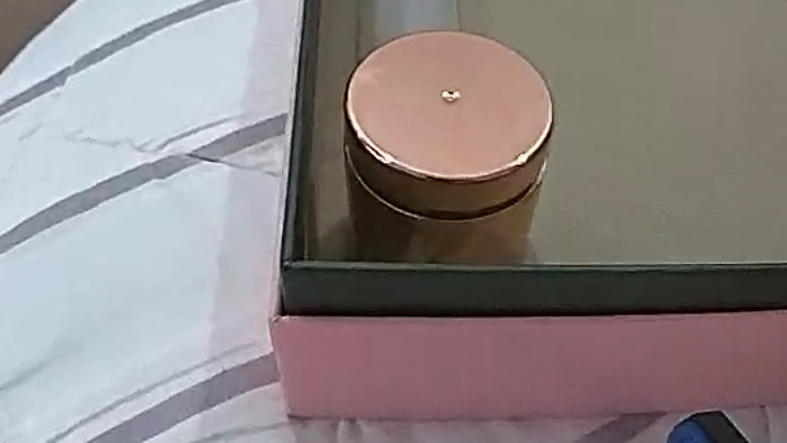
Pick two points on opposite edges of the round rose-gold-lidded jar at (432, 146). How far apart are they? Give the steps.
Actual size ~ 4.1 cm
Opposite edges: (346, 146), (547, 146)
Size in pixels = 547 - 346 = 201 px
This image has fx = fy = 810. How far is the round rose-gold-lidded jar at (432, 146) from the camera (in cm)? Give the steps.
Distance from the camera = focal length * actual size / size in pixels = 810 * 4.1 / 201 = 16.5 cm
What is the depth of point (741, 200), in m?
0.21
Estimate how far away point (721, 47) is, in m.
0.26
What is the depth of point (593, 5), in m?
0.27
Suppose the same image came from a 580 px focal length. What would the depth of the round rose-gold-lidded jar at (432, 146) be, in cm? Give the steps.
Distance from the camera = focal length * actual size / size in pixels = 580 * 4.1 / 201 = 11.8 cm
